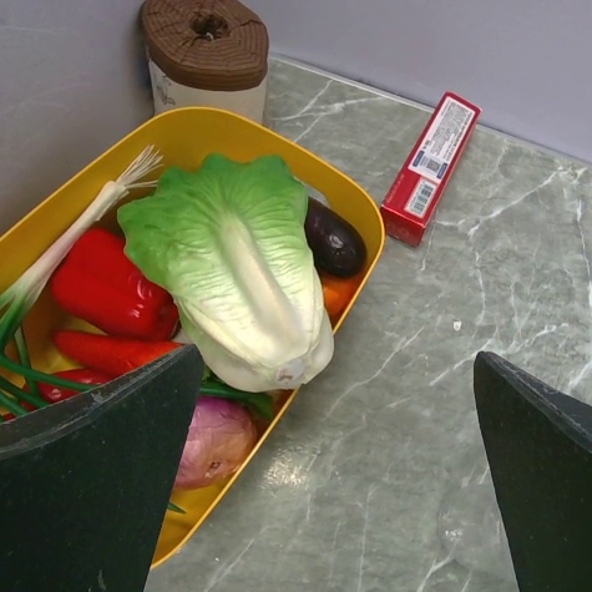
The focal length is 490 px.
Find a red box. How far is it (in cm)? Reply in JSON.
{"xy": [410, 202], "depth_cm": 48.0}
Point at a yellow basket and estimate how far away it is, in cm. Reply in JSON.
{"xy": [186, 133], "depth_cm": 39.0}
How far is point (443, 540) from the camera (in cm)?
39.2
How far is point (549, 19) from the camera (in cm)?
48.8
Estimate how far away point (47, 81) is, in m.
0.35
